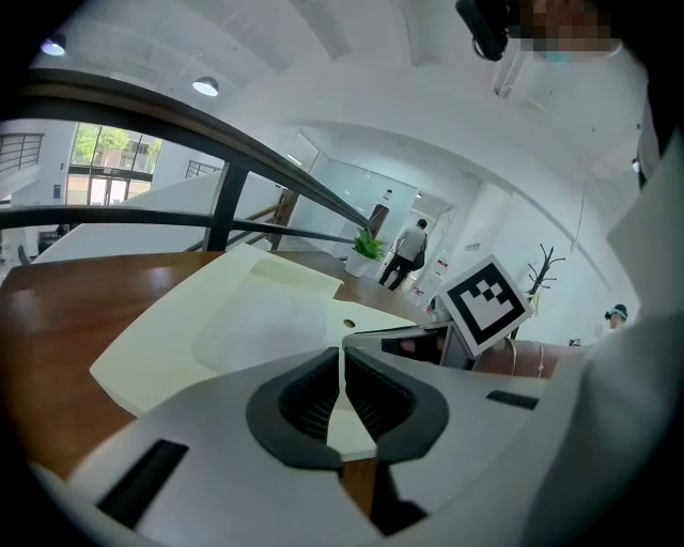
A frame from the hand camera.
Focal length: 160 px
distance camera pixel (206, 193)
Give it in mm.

Estimated at 1329 mm.

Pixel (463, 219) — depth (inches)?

The depth is 108.4 in.

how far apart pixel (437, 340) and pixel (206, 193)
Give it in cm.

They're about 213.7 cm apart.

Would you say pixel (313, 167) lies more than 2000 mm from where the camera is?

yes

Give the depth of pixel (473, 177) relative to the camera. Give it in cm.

It's 247.3 cm away.

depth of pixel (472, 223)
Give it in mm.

2213 mm, roughly.

